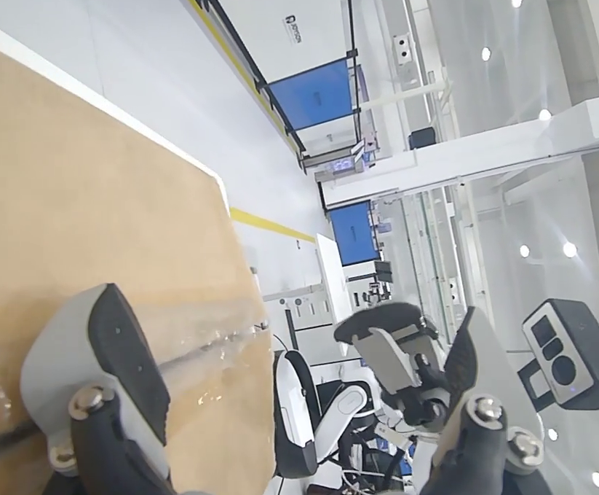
### Give the depth of the spot at pixel (324, 11) relative to the camera.
3.24 meters

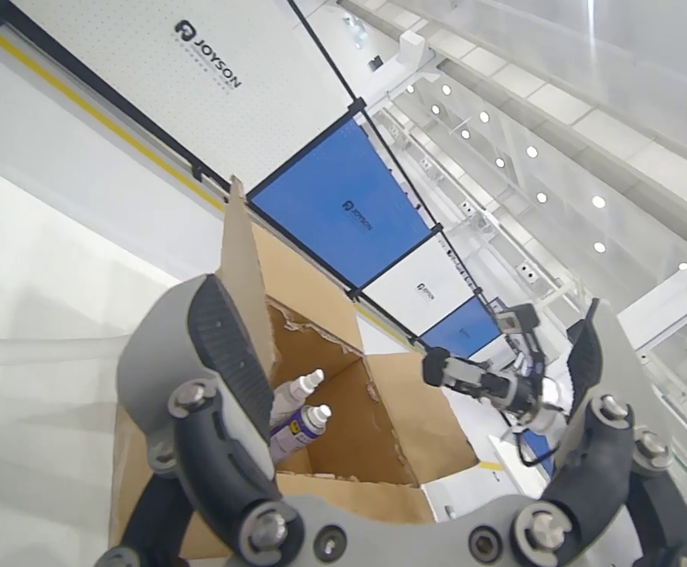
### Give the depth of the spot at pixel (273, 259) relative to the camera.
0.55 meters

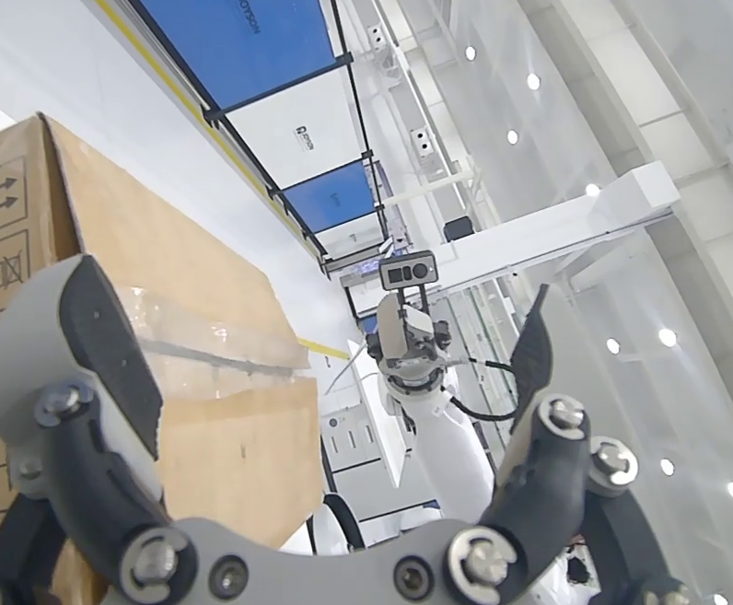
### Give the depth of the spot at pixel (39, 10) relative to the camera.
1.44 meters

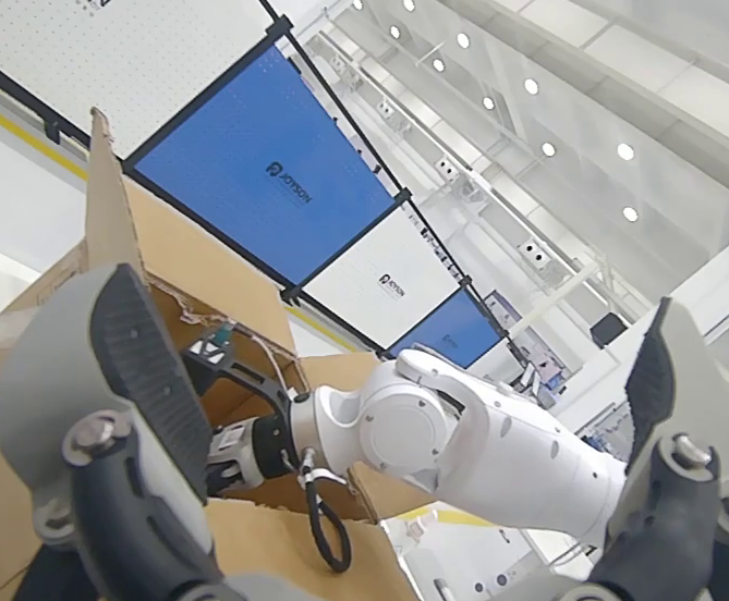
### Give the depth of the spot at pixel (595, 240) relative to the camera.
7.03 meters

